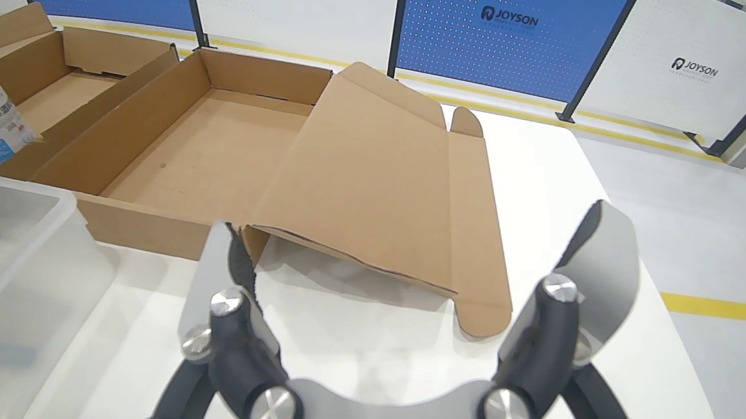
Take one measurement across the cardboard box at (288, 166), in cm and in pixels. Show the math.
True size ~ 48.1 cm
Opposite edges: (102, 119), (497, 220)
Size in the image = sqrt((497 - 102)**2 + (220 - 119)**2) = 408 px
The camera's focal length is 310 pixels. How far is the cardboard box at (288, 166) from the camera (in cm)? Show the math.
Depth = focal length * true size / size in the image = 310 * 48.1 / 408 = 36.5 cm
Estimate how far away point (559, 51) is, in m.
2.191
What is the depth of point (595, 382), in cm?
7.4
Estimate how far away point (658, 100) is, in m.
2.328
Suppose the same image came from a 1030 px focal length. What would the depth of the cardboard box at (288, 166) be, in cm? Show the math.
Depth = focal length * true size / size in the image = 1030 * 48.1 / 408 = 121.4 cm
